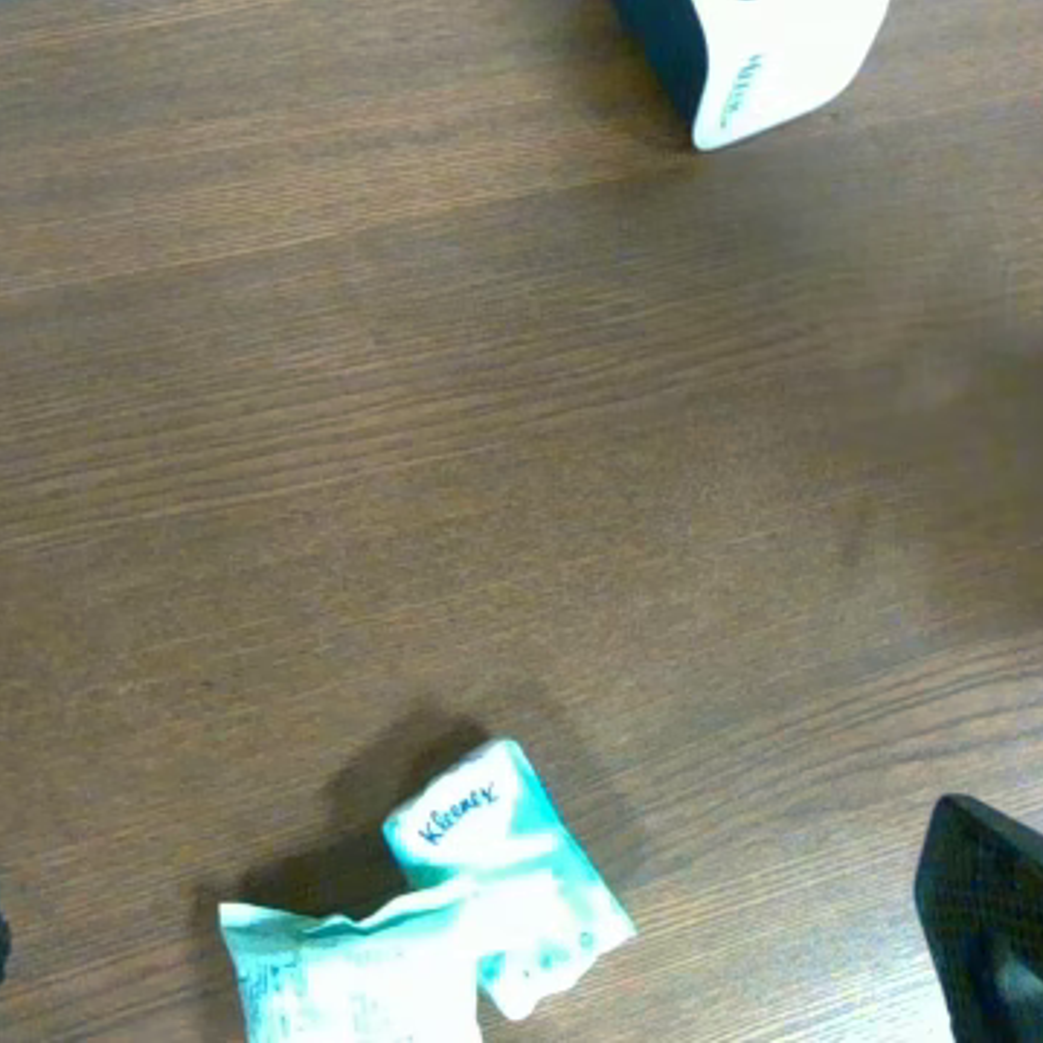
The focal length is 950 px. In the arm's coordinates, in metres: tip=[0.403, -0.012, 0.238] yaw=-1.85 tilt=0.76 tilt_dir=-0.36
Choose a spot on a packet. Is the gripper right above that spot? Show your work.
Packet: pixel (475, 829)
Spot straight below the gripper: (406, 825)
Offset right in the image ≈ 0.022 m
Offset up in the image ≈ -0.001 m
Image right, in the arm's axes = (cos(yaw), sin(yaw)) = (cos(-1.85), sin(-1.85)) = (-0.276, -0.961)
Image up, in the arm's axes = (-sin(yaw), cos(yaw)) = (0.961, -0.276)
Move = offset right × image right + offset up × image up = 0.022 × (-0.276, -0.961) + (-0.001) × (0.961, -0.276) = (-0.007, -0.021) m
New position = tip + move = (0.403, -0.012) + (-0.007, -0.021) = (0.396, -0.033) m
Length of the move = √((-0.007)² + (-0.021)²) = 0.022 m
Lined up (within 0.02 m)? 0.022 ≥ 0.02, so no
